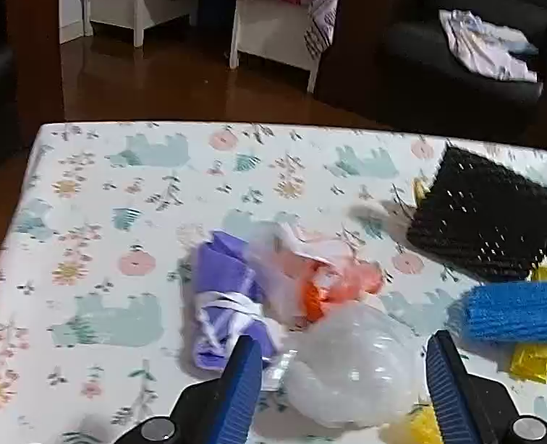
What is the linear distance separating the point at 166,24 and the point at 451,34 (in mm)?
1487

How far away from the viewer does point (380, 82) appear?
142.8 cm

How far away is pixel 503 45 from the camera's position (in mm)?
1307

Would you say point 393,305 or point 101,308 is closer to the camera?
point 101,308

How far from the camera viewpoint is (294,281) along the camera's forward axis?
24.1cm

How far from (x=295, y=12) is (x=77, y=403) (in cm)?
156.5

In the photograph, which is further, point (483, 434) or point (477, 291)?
point (477, 291)

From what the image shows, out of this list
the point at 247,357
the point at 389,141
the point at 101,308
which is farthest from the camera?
the point at 389,141

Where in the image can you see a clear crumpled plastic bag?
(353,369)

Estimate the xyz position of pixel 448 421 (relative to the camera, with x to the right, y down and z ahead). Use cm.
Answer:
(3.9, 4.6, 8.9)

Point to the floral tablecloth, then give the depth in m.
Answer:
[140,304], 0.252 m

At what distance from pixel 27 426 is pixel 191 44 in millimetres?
2032

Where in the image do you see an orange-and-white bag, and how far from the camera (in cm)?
(328, 275), 24.1 cm

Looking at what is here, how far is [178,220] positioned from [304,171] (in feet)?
0.387

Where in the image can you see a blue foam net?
[534,314]

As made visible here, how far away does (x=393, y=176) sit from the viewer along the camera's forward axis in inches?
14.94

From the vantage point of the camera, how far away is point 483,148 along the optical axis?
1.392ft

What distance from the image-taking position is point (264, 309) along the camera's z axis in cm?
25.0

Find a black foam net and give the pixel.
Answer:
[487,213]

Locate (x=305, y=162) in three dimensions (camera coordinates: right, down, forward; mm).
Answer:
(27, -51, 376)

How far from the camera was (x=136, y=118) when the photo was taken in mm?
1397

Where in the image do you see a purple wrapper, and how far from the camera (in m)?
(223,317), 0.227 m

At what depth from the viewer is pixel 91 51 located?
1.845 m
